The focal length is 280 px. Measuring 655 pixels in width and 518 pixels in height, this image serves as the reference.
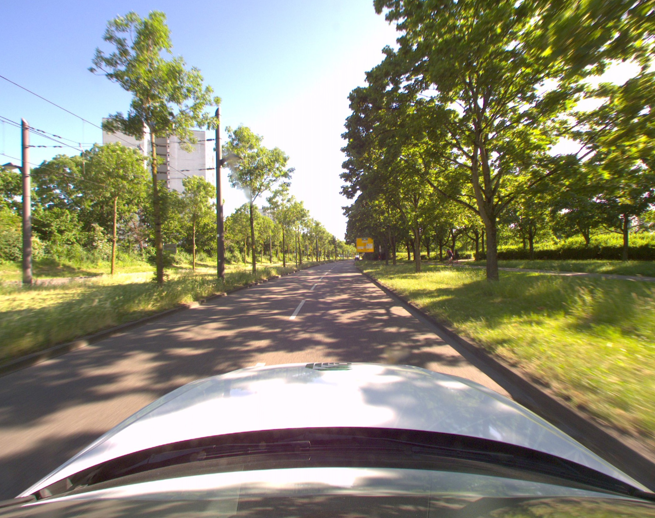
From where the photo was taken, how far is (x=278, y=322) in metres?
6.66

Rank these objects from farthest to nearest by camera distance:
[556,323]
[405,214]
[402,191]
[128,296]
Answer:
1. [405,214]
2. [402,191]
3. [128,296]
4. [556,323]

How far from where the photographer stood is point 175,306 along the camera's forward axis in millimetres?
8107

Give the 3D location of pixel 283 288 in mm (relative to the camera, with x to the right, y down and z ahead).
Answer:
(-2174, 1403, 13817)

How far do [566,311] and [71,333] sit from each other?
9664mm

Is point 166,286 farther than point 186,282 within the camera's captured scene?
No

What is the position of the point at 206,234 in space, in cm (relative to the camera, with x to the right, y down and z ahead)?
(-2249, -458, 5206)

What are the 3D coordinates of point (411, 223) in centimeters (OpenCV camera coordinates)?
(598, -251, 2019)

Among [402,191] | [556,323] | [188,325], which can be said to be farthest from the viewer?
[402,191]

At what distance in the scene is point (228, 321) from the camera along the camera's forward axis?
6.74 m

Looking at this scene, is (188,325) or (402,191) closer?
(188,325)

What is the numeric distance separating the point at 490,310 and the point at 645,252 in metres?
31.4

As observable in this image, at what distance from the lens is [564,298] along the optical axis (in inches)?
260

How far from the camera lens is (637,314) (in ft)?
16.2

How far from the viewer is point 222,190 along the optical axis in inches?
523

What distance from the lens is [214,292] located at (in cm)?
1097

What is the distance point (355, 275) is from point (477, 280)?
1045 centimetres

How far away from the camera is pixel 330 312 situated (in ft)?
25.2

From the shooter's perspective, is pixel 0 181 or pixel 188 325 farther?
pixel 0 181

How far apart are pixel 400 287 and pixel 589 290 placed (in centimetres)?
569

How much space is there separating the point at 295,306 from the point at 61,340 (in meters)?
5.35

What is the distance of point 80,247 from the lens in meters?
30.0

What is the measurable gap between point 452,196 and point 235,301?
9.37m
